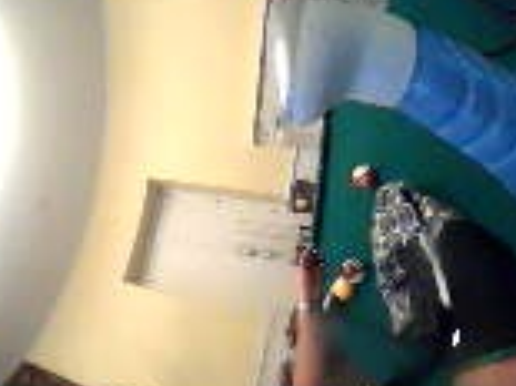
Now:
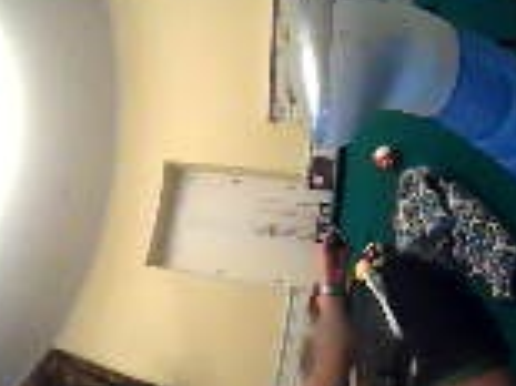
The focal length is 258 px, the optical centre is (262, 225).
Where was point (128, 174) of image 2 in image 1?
[110, 189]
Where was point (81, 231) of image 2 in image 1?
[59, 243]
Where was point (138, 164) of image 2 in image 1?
[120, 181]
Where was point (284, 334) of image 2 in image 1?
[261, 359]
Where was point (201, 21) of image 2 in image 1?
[193, 42]
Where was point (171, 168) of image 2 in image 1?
[153, 186]
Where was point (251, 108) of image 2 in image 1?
[235, 132]
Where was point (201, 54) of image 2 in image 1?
[191, 75]
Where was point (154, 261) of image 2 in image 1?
[131, 278]
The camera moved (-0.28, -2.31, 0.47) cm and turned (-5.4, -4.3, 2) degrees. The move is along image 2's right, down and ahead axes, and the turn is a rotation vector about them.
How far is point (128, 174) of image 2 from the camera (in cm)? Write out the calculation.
Same point in image 1: (110, 189)
Lens distortion: too large to triangulate
Estimated depth ≈ 359.3 cm
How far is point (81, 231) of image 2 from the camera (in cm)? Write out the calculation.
Same point in image 1: (59, 243)
Lens distortion: too large to triangulate
Estimated depth ≈ 309.2 cm
